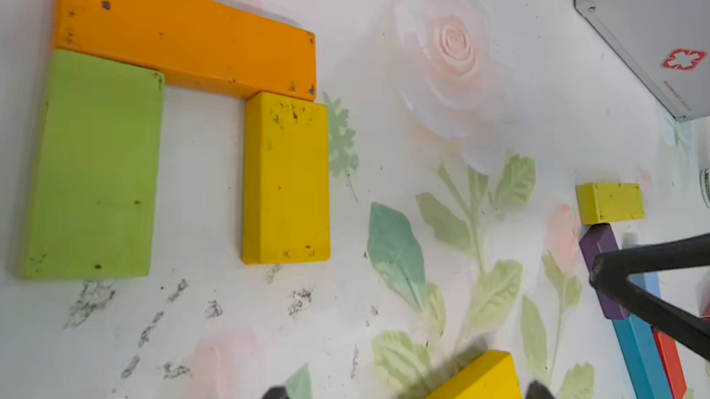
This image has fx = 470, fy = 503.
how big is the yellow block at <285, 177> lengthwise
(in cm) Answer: 5.9cm
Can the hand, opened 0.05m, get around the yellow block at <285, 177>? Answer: yes
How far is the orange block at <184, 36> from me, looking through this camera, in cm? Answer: 15.9cm
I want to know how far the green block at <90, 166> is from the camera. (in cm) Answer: 13.4cm
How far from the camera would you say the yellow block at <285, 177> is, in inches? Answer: 6.9in
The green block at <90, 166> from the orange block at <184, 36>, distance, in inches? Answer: 2.0in
